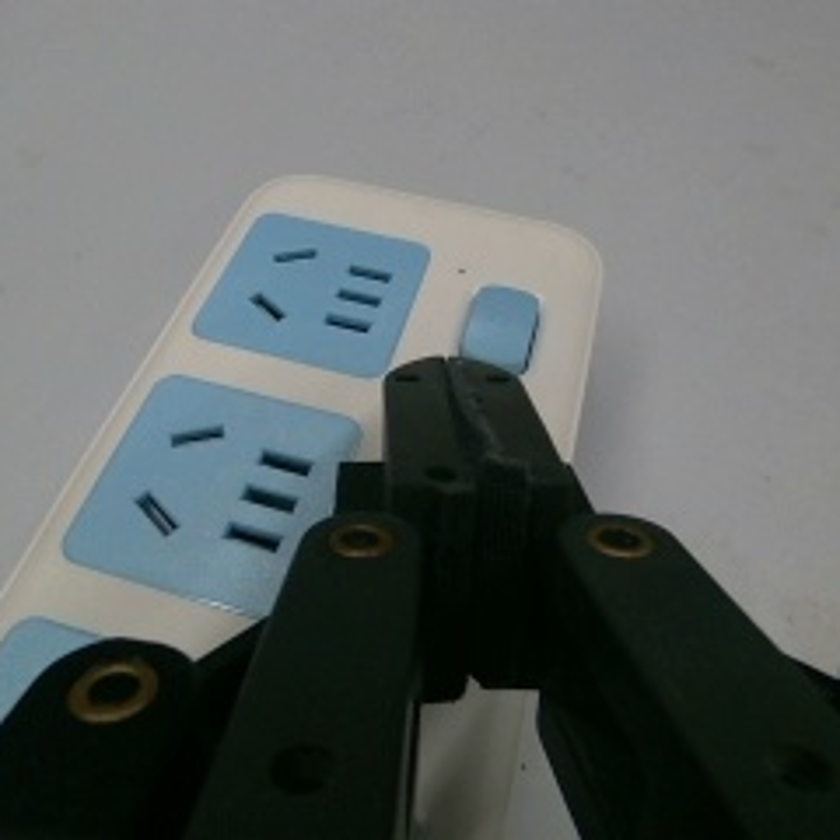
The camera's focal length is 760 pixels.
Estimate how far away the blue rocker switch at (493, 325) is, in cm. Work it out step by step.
Real size ~ 1.2 cm
Opposite edges: (466, 319), (534, 336)
Apparent size = sqrt((534 - 466)**2 + (336 - 319)**2) = 70 px
Distance from the camera = focal length * real size / apparent size = 760 * 1.2 / 70 = 13.0 cm
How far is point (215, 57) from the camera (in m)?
0.230
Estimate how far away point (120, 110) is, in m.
0.214
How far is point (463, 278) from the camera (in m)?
0.137
